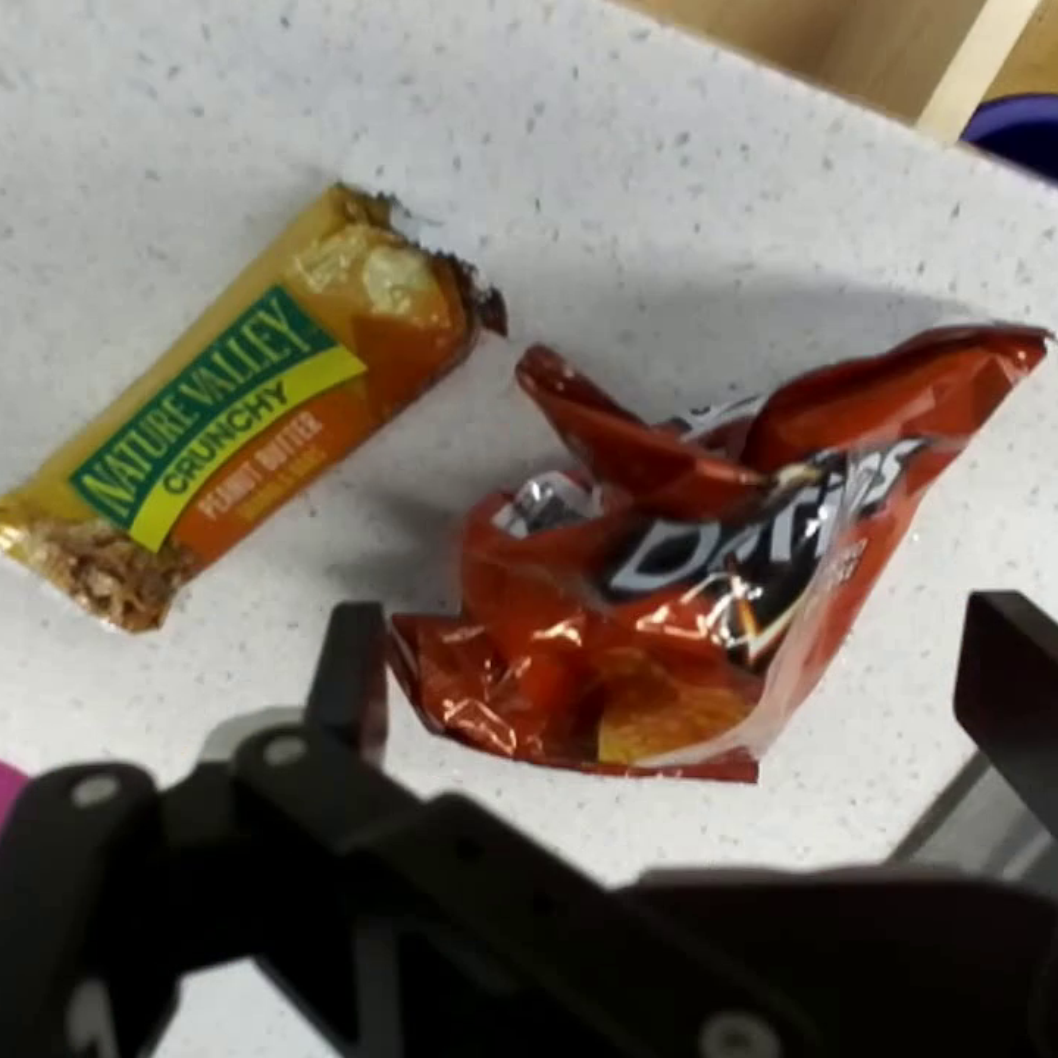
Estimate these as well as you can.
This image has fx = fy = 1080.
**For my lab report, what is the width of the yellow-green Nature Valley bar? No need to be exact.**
Something like 4 cm.

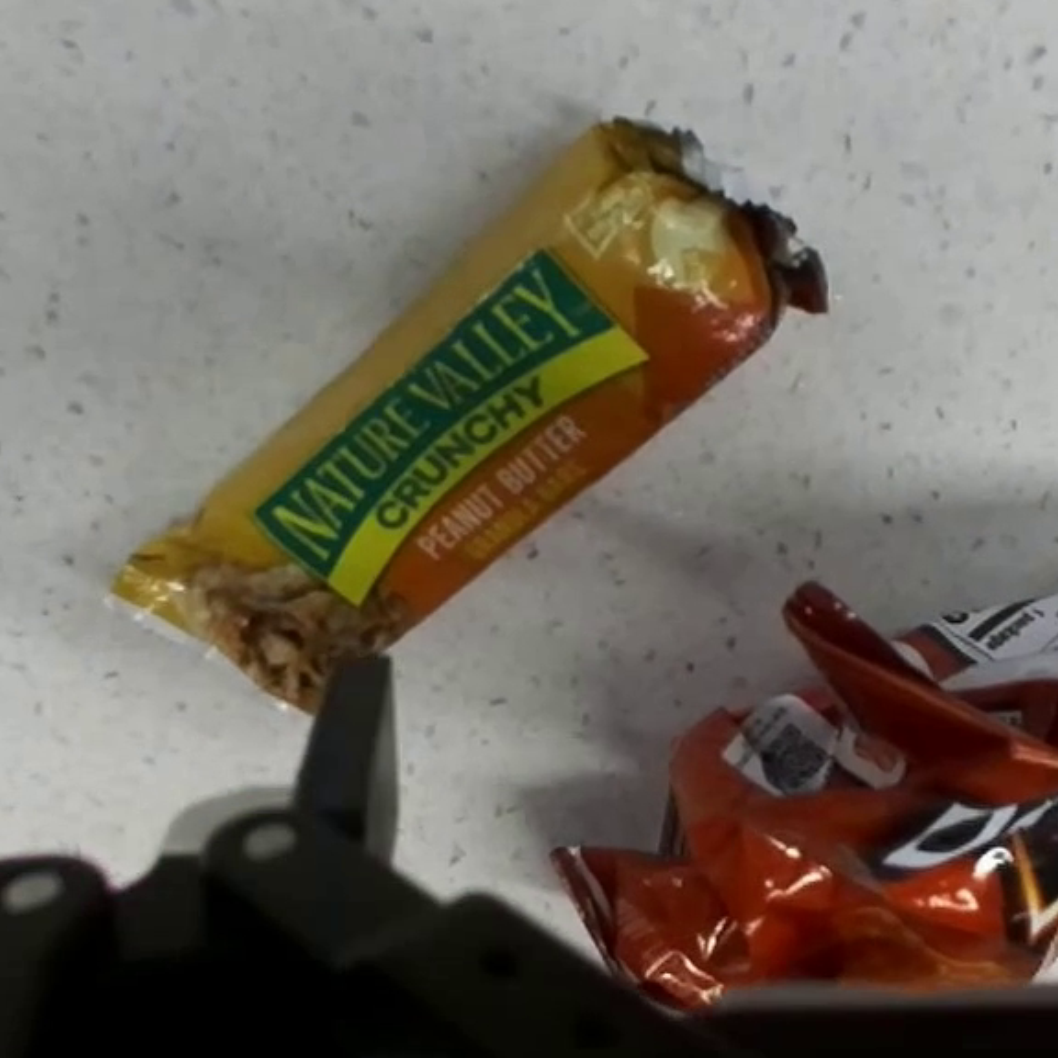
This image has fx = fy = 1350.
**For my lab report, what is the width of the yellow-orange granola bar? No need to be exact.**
Something like 4 cm.

